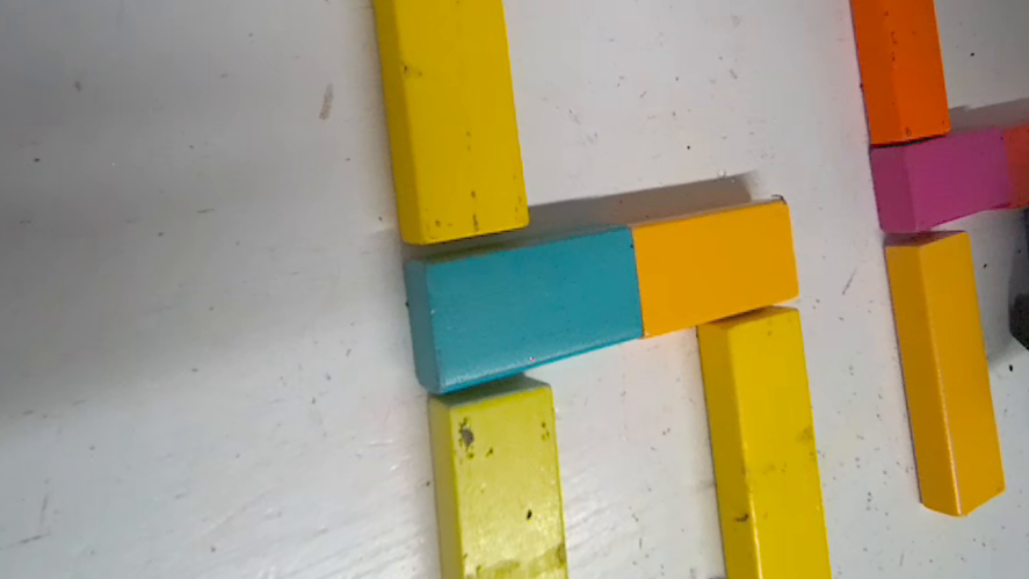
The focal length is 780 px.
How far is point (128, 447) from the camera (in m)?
0.162
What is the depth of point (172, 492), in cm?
16.6
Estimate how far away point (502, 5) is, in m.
0.213
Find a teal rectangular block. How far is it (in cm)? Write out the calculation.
Pixel: (509, 310)
Edge pixels: (412, 328), (638, 293)
Size in pixels = √((638 - 412)² + (328 - 293)²) = 229 px
True size ≈ 6.1 cm
Distance = focal length · true size / size in pixels = 780 · 6.1 / 229 = 20.8 cm
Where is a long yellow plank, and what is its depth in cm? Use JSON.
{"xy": [501, 532], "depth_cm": 18.8}
